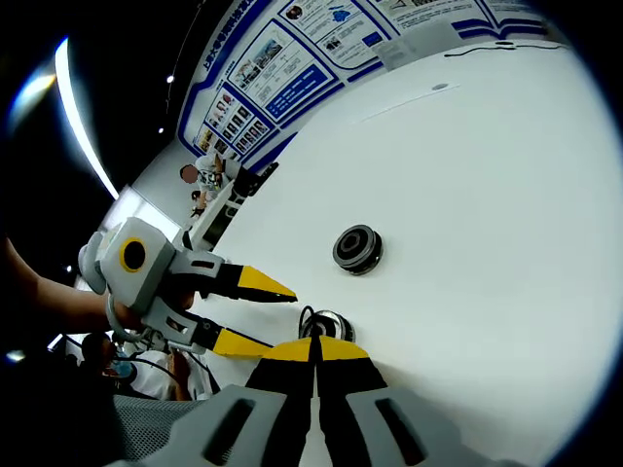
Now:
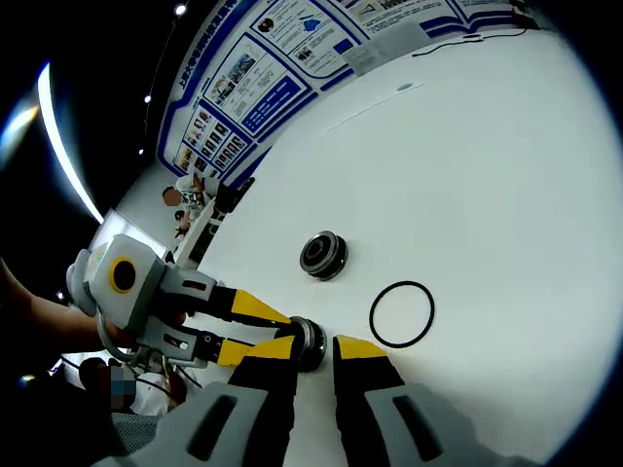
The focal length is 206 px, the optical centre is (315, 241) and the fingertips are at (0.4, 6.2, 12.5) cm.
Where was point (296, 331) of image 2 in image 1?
[322, 325]
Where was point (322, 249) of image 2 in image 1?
[359, 243]
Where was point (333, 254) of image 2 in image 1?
[370, 250]
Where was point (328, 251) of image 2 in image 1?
[365, 246]
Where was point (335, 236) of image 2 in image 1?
[372, 232]
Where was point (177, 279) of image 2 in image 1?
[186, 261]
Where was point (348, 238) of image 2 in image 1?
[383, 234]
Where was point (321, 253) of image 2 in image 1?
[358, 247]
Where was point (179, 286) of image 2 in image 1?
[188, 266]
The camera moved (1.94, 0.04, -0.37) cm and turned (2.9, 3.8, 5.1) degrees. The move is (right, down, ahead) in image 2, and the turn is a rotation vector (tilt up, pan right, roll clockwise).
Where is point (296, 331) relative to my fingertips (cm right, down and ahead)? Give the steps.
Match in image 1: (322, 325)
Lens distortion: too large to triangulate
Estimated depth ≈ 13.9 cm
Right of the camera ≈ -1.4 cm
Down from the camera ≈ 6.5 cm
From the fingertips = (right, down, depth) - fingertips = (-1.4, 6.5, 13.9) - (0.4, 6.2, 12.5) = (-1.8, 0.3, 1.4) cm
Between the fingers? maybe
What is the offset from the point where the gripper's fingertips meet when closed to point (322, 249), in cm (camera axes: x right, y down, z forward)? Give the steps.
Match in image 1: (359, 243)
Lens distortion: small
Corrected for the turn = (359, 243) rotated by (-2.9, -3.8, -5.1) degrees = (345, 250)
Shift in x = 345 - 322 = 23 px
Pixels from centre = 345 - 315 = 30 px
Depth = (focal length · move right - pixels from centre · move ahead) / shift = (206 · 1.94 - 30 · (-0.37)) / 23 = (399.64 - (-11.1)) / 23 = 410.74 / 23 = 17.9 cm
Right of the camera = (x - centre x) · depth / focal length = (322 - 315) · 17.9 / 206 = 0.6 cm
Down from the camera = (y - centre y) · depth / focal length = (249 - 241) · 17.9 / 206 = 0.7 cm
From the fingertips = (right, down, depth) - fingertips = (0.6, 0.7, 17.9) - (0.4, 6.2, 12.5) = (0.2, -5.5, 5.4) cm
Between the fingers? no
